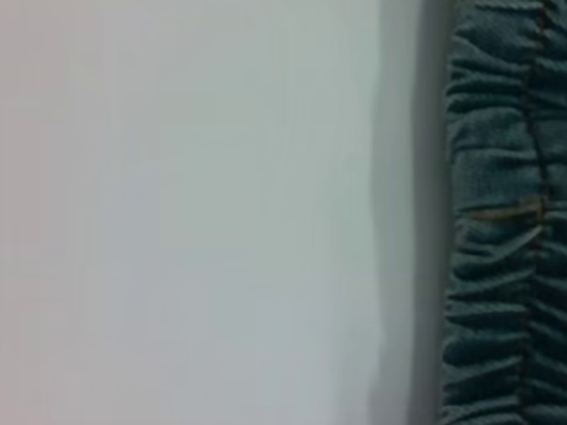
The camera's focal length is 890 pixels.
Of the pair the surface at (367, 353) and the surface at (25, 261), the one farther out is the surface at (367, 353).
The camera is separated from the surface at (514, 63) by 20.9cm.
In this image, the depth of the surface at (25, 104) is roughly 16.8cm.
